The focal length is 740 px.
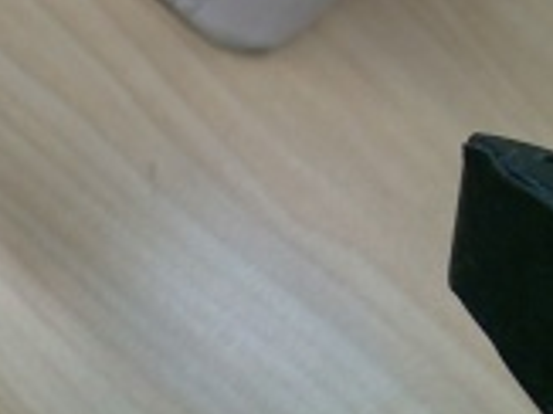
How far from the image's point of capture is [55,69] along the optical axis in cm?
18.8

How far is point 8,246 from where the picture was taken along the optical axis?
0.17 meters

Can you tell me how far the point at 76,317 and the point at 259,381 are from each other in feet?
0.16

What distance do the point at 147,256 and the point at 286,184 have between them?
46 mm

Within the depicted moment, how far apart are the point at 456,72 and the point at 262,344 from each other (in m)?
0.12

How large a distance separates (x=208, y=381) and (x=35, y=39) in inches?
3.89

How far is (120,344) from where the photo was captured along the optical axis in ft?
0.57

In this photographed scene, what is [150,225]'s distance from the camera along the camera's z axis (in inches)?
7.35

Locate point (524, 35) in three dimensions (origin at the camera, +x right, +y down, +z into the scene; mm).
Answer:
(86, -61, 275)

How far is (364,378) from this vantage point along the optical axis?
0.657ft

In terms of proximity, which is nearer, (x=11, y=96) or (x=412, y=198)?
(x=11, y=96)

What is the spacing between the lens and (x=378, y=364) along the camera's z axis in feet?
0.67

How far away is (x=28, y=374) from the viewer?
6.41 inches

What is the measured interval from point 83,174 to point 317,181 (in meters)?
0.07

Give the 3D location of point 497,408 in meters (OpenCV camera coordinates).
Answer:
(0.057, 0.053, 0.216)

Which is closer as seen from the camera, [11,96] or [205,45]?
[11,96]

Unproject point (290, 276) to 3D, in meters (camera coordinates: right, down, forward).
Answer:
(0.003, 0.018, 0.200)

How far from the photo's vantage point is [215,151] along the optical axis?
0.663ft

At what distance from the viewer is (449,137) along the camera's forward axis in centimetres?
24.1

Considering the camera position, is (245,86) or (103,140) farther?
(245,86)

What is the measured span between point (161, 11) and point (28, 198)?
0.07m
